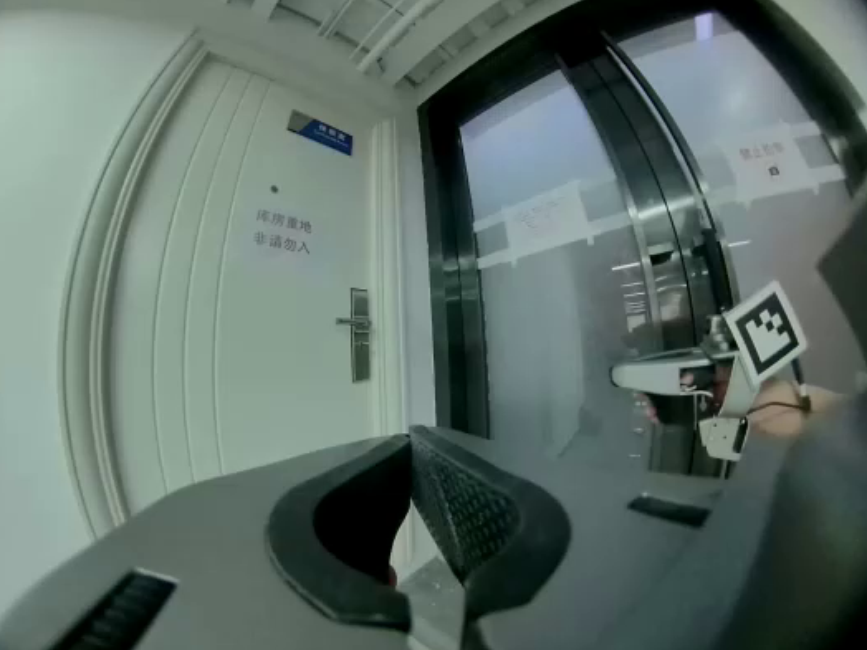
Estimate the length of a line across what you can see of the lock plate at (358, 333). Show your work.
Actual span ≈ 33.5 cm
Edges: (354, 288), (354, 381)
Apparent span = 381 - 288 = 93 px
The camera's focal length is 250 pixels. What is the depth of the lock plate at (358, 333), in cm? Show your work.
Depth = focal length · actual span / apparent span = 250 · 33.5 / 93 = 90.1 cm
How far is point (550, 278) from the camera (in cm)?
89.1
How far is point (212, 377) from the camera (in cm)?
55.0
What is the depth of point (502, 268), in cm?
104.8
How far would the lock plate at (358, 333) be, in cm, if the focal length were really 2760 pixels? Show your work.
Depth = focal length · actual span / apparent span = 2760 · 33.5 / 93 = 994.2 cm
